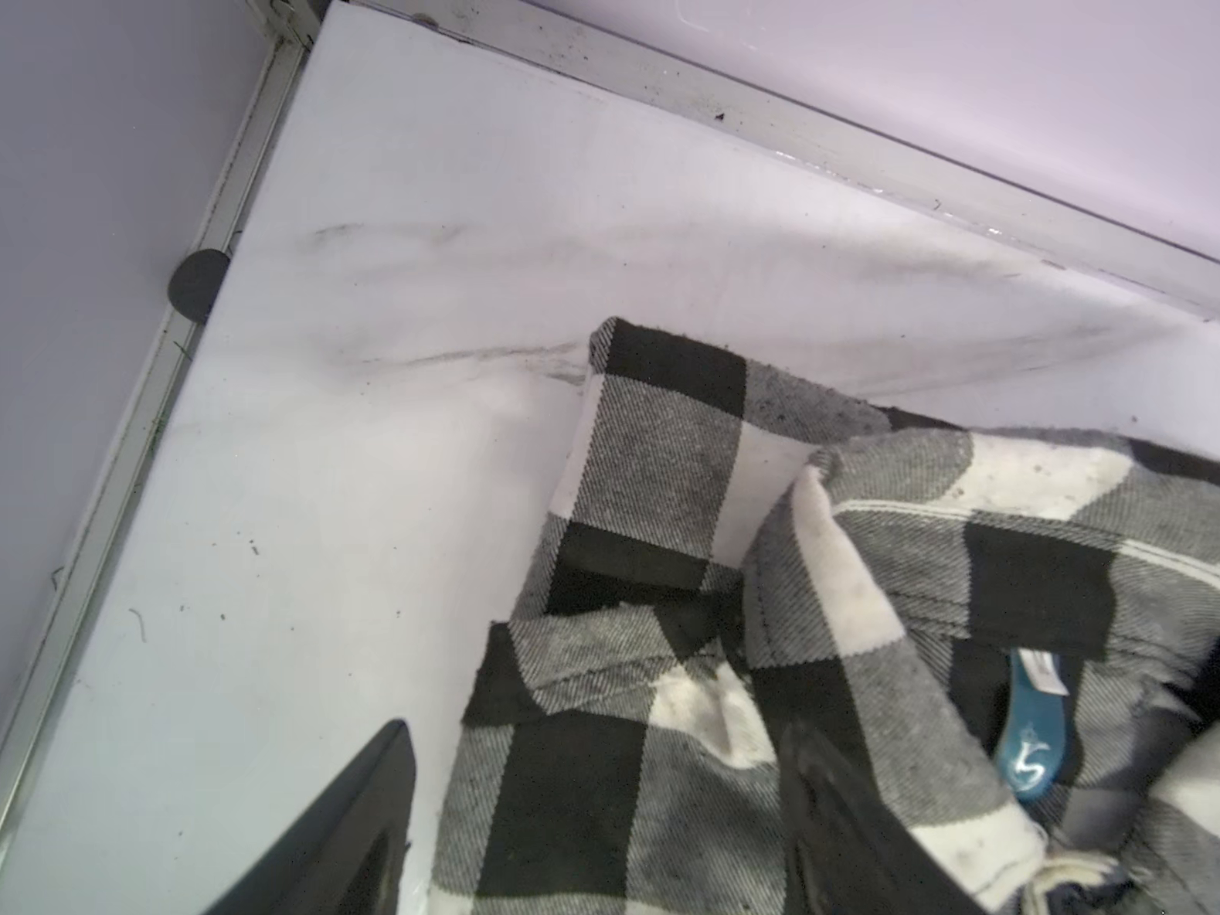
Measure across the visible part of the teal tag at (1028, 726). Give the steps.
True size ≈ 1.4 cm
Endpoints: (1006, 723), (1065, 732)
Size in the image = sqrt((1065 - 1006)^2 + (732 - 723)^2) = 60 px
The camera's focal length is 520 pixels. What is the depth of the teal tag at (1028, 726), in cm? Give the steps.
Depth = focal length * true size / size in the image = 520 * 1.4 / 60 = 12.1 cm
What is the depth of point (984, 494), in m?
0.120
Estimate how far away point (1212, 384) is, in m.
0.175
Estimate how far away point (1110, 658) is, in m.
0.124
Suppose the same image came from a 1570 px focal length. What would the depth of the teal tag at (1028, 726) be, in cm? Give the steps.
Depth = focal length * true size / size in the image = 1570 * 1.4 / 60 = 36.6 cm
